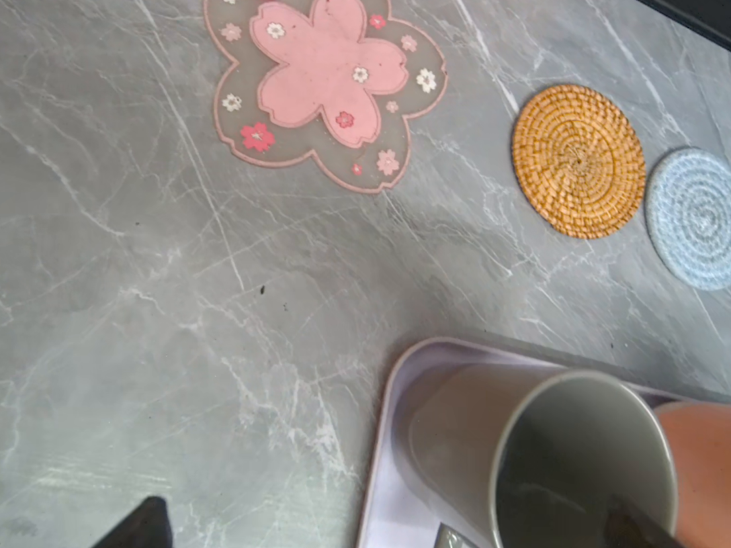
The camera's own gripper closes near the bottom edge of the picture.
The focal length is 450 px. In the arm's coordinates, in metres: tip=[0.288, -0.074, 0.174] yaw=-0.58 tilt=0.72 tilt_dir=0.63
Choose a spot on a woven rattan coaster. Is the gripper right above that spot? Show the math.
Woven rattan coaster: at (579, 156)
Going straight down, the gripper lands at: (292, 426)
Error right in the image ≈ 0.196 m
Error up in the image ≈ 0.168 m
Image right, in the arm's axes = (cos(yaw), sin(yaw)) = (cos(-0.58), sin(-0.58)) = (0.836, -0.548)
Image up, in the arm's axes = (-sin(yaw), cos(yaw)) = (0.548, 0.836)
Move = error right * image right + error up * image up = 0.196 * (0.836, -0.548) + 0.168 * (0.548, 0.836) = (0.256, 0.033) m
Target = tip + move = (0.288, -0.074) + (0.256, 0.033) = (0.544, -0.041) m
Length of the move = sqrt(0.256^2 + 0.033^2) = 0.258 m
Lined up (within 0.02 m)? 0.258 >= 0.02, so no
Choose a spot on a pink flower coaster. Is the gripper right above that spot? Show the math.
Pink flower coaster: at (328, 80)
Going straight down, the gripper lands at: (292, 426)
Error right in the image ≈ 0.015 m
Error up in the image ≈ 0.194 m
Image right, in the arm's axes = (cos(yaw), sin(yaw)) = (cos(-0.58), sin(-0.58)) = (0.836, -0.548)
Image up, in the arm's axes = (-sin(yaw), cos(yaw)) = (0.548, 0.836)
Move = error right * image right + error up * image up = 0.015 * (0.836, -0.548) + 0.194 * (0.548, 0.836) = (0.119, 0.154) m
Target = tip + move = (0.288, -0.074) + (0.119, 0.154) = (0.407, 0.080) m
Length of the move = sqrt(0.119^2 + 0.154^2) = 0.195 m
Lined up (within 0.02 m)? 0.195 >= 0.02, so no
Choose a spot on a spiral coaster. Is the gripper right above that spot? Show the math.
Spiral coaster: at (700, 215)
Going straight down, the gripper lands at: (292, 426)
Error right in the image ≈ 0.303 m
Error up in the image ≈ 0.135 m
Image right, in the arm's axes = (cos(yaw), sin(yaw)) = (cos(-0.58), sin(-0.58)) = (0.836, -0.548)
Image up, in the arm's axes = (-sin(yaw), cos(yaw)) = (0.548, 0.836)
Move = error right * image right + error up * image up = 0.303 * (0.836, -0.548) + 0.135 * (0.548, 0.836) = (0.327, -0.053) m
Target = tip + move = (0.288, -0.074) + (0.327, -0.053) = (0.615, -0.127) m
Length of the move = sqrt(0.327^2 + (-0.053)^2) = 0.331 m
Lined up (within 0.02 m)? 0.331 >= 0.02, so no
